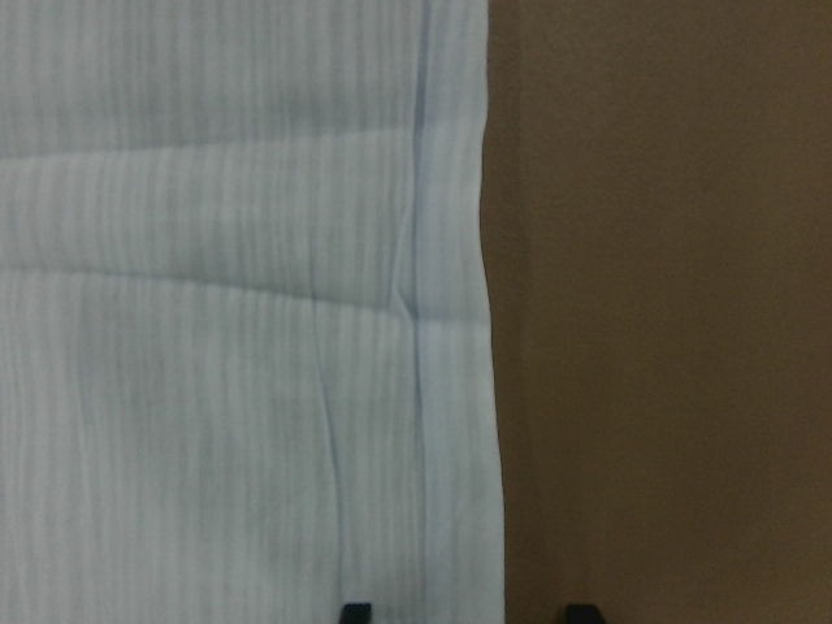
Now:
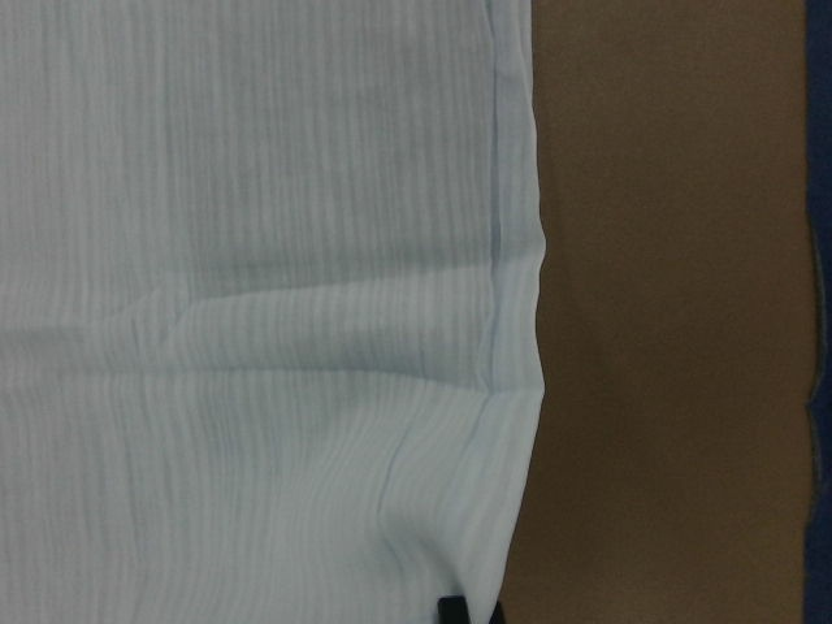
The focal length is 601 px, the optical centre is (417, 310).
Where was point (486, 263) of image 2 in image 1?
[407, 125]
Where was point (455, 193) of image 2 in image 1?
[372, 19]
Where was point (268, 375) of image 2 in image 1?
[81, 277]
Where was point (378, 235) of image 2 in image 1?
[255, 77]
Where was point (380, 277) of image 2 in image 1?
[254, 140]
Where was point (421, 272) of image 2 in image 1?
[314, 135]
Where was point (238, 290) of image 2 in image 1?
[41, 148]
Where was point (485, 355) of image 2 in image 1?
[402, 264]
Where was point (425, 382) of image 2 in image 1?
[313, 300]
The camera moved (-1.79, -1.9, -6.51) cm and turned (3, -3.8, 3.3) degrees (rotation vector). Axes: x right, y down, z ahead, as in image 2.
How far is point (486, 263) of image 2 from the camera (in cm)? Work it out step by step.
In image 1: (407, 125)
Lens distortion: small
Without the rotation = (407, 125) rotated by (-3, 3.8, -3.3) degrees = (437, 159)
Parallax in y = 159 - 263 = -104 px
Pixels from centre = 159 - 310 = -151 px
Depth = (focal length * move down - pixels from centre * move ahead) / parallax = (601 * (-1.9) - (-151) * (-6.51)) / (-104) = (-1141.9 - 983.01) / (-104) = -2124.91 / (-104) = 20.4 cm
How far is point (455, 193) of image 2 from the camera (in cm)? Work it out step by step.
In image 1: (372, 19)
Lens distortion: small
Without the rotation = (372, 19) rotated by (-3, 3.8, -3.3) degrees = (397, 60)
Parallax in y = 60 - 193 = -133 px
Pixels from centre = 60 - 310 = -250 px
Depth = (focal length * move down - pixels from centre * move ahead) / parallax = (601 * (-1.9) - (-250) * (-6.51)) / (-133) = (-1141.9 - 1627.5) / (-133) = -2769.4 / (-133) = 20.8 cm
